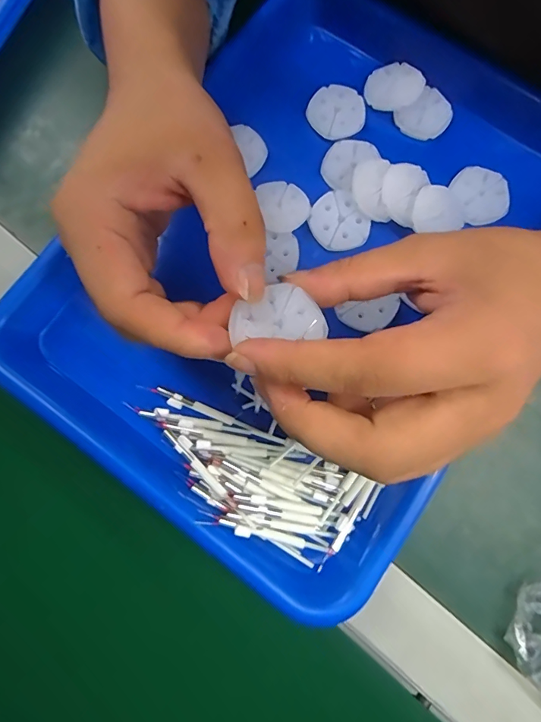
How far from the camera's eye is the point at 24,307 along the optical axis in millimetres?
250

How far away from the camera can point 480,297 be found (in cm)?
15.0

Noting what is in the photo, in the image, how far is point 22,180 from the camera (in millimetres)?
288

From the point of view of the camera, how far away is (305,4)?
27.5 centimetres

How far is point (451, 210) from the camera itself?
26.4 centimetres

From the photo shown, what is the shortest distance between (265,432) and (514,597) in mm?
160

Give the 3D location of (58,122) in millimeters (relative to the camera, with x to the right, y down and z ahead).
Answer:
(-148, -166, 291)

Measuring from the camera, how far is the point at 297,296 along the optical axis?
0.594ft

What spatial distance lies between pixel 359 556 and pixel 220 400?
10.9 centimetres

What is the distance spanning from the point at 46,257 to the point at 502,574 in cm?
31.4

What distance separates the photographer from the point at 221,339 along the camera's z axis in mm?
174

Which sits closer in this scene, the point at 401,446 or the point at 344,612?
the point at 401,446

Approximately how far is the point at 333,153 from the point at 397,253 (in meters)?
0.132

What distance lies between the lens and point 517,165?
0.284 meters

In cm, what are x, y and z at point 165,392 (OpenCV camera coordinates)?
(-6.0, 1.7, 25.9)

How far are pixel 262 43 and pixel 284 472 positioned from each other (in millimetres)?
275

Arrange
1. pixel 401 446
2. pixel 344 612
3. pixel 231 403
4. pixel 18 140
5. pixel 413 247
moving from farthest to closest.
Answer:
1. pixel 18 140
2. pixel 231 403
3. pixel 344 612
4. pixel 413 247
5. pixel 401 446

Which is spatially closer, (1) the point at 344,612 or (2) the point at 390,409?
(2) the point at 390,409

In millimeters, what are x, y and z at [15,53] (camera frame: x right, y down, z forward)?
(-185, -223, 299)

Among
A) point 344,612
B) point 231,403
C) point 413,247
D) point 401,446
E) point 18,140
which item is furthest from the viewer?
point 18,140

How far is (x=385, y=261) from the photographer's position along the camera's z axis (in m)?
0.178

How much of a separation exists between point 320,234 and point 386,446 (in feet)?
0.515

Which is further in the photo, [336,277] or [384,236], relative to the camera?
[384,236]
